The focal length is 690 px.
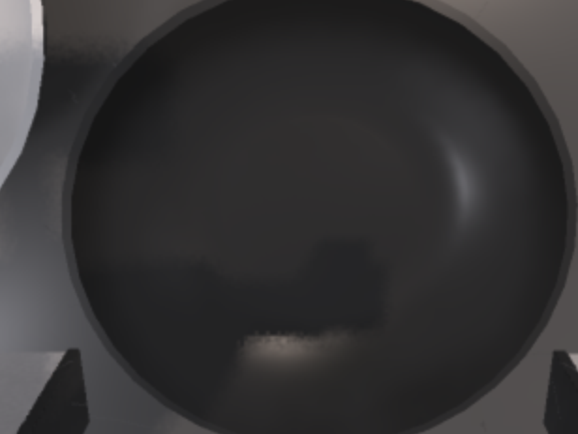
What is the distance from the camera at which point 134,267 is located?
0.794ft

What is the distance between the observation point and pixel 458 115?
0.226 m

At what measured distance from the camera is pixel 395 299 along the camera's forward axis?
0.258 m

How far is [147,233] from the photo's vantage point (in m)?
0.243

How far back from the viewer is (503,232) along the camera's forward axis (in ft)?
0.774

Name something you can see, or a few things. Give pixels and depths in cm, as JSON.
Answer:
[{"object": "bowl", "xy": [319, 213], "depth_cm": 24.8}]
